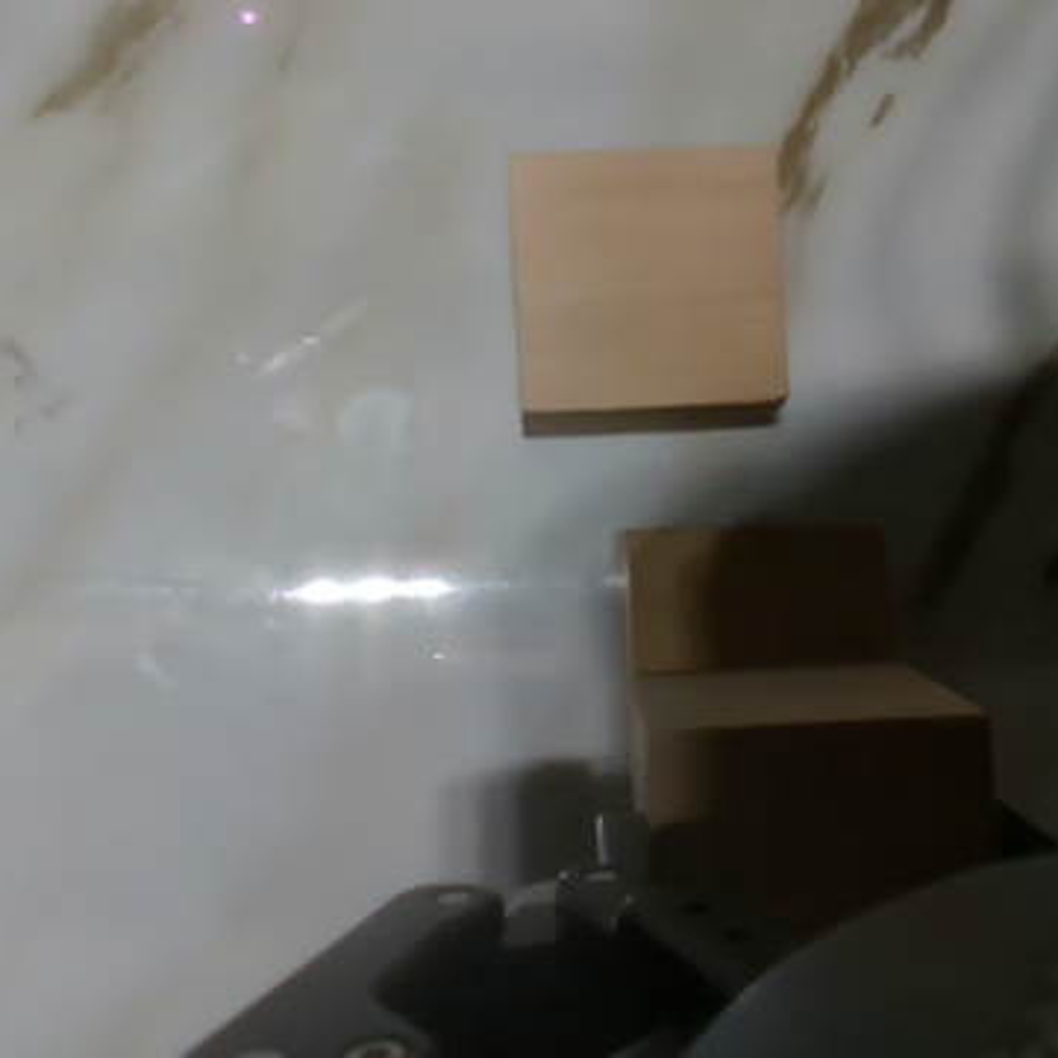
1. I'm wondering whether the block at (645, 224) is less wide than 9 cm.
yes
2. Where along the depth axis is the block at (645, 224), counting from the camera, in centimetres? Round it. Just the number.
24
